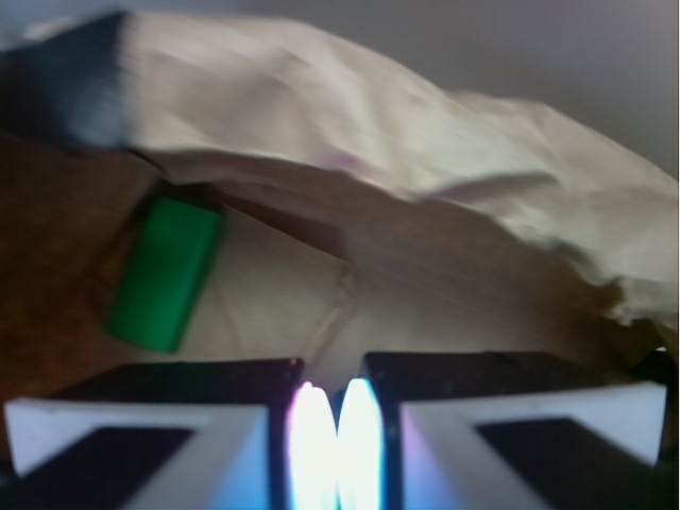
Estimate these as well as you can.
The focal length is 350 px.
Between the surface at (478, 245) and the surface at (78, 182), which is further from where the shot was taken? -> the surface at (478, 245)
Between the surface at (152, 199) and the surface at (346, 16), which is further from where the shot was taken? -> the surface at (346, 16)
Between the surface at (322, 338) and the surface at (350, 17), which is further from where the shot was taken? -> the surface at (350, 17)
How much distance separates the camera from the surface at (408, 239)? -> 151 millimeters
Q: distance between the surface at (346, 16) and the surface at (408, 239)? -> 128 millimeters
